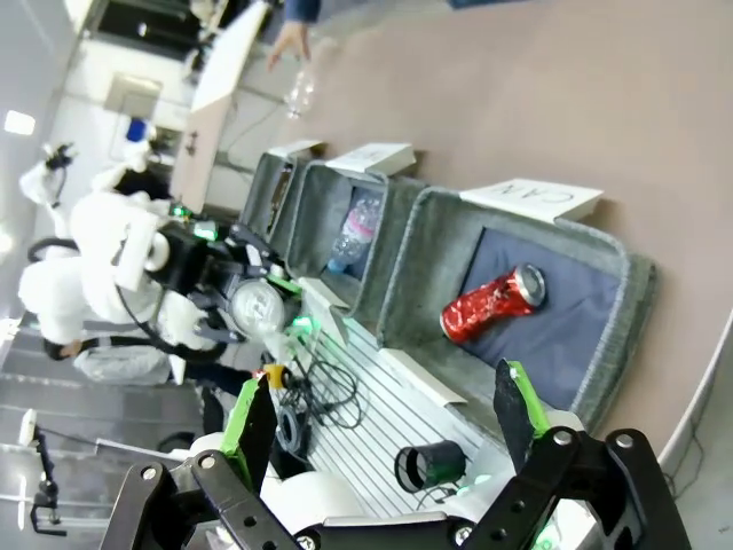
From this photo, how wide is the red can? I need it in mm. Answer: Around 45 millimeters.
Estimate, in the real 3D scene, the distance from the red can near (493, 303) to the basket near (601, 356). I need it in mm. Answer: Around 172 millimeters.
